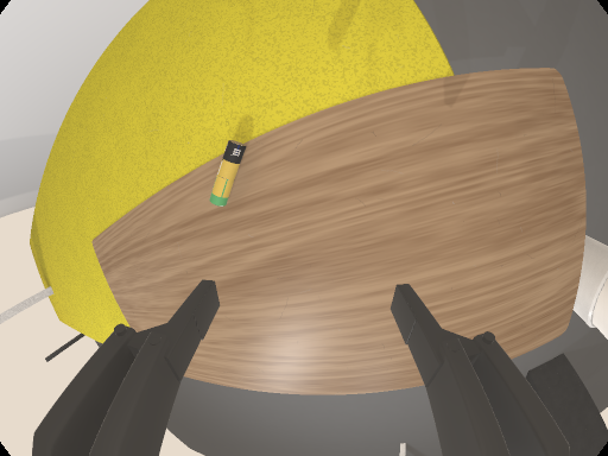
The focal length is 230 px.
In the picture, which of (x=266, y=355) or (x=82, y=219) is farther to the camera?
(x=82, y=219)

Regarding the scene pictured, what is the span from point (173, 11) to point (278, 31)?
149mm

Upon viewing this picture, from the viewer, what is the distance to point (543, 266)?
0.12 metres

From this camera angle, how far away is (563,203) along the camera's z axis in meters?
0.10

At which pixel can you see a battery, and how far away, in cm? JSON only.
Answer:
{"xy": [227, 172], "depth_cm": 15.9}

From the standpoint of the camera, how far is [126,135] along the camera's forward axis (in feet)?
0.65

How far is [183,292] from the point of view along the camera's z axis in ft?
0.75

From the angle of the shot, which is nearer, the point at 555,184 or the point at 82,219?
the point at 555,184

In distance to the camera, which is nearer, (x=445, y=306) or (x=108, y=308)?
(x=445, y=306)

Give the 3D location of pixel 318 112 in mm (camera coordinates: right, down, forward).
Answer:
(10, -79, 143)

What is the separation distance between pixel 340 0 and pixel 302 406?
1.77 m

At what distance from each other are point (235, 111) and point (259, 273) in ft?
0.44

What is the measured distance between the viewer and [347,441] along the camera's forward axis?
127.7cm

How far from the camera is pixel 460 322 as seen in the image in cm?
15.4

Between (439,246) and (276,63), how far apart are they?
179 millimetres

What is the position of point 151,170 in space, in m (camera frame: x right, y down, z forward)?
(-0.158, -0.060, 0.198)

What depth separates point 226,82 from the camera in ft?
0.51

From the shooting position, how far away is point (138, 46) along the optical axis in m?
0.17
